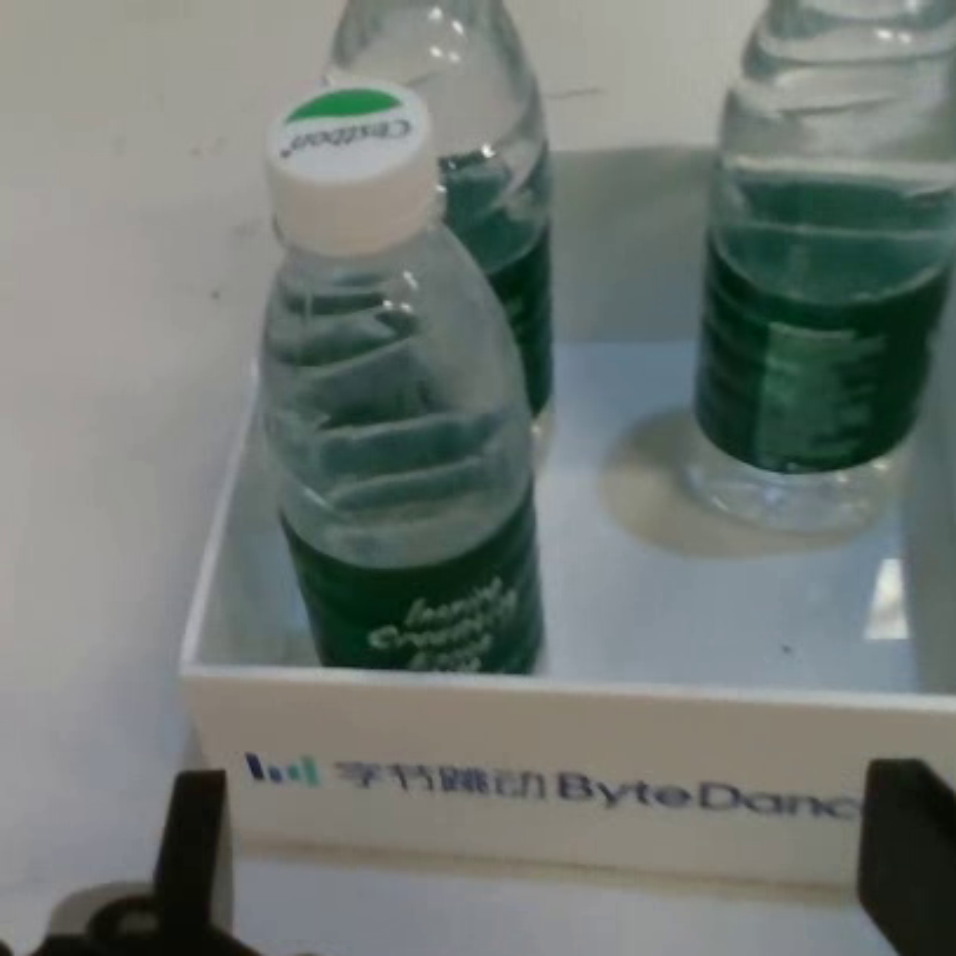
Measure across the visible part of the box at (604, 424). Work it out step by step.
True size ≈ 20.8 cm
Endpoints: (604, 151), (604, 865)
Size in the image = 865 − 151 = 714 px
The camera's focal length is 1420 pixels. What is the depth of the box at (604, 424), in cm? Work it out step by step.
Distance from the camera = focal length × true size ÷ size in the image = 1420 × 20.8 ÷ 714 = 41.4 cm
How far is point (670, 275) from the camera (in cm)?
44.8
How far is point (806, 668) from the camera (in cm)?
38.7
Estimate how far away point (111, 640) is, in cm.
43.9
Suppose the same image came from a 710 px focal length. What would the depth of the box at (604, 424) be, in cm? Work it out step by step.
Distance from the camera = focal length × true size ÷ size in the image = 710 × 20.8 ÷ 714 = 20.7 cm
